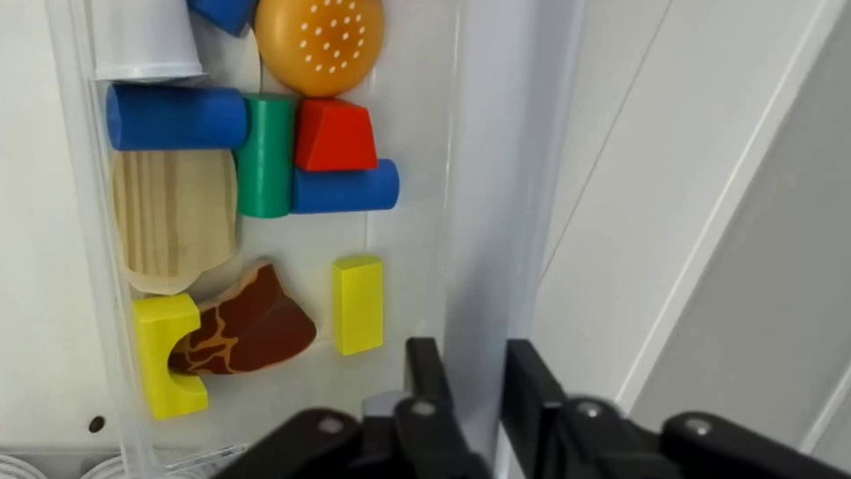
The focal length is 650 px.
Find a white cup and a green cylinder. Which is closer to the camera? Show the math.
White cup: pixel (158, 17), depth: about 26.0 cm
Green cylinder: pixel (263, 158), depth: about 31.5 cm
Compare the depths: 26.0 < 31.5
Closer: white cup
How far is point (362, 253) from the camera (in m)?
0.396
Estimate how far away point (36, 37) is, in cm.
28.8
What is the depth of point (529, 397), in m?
0.143
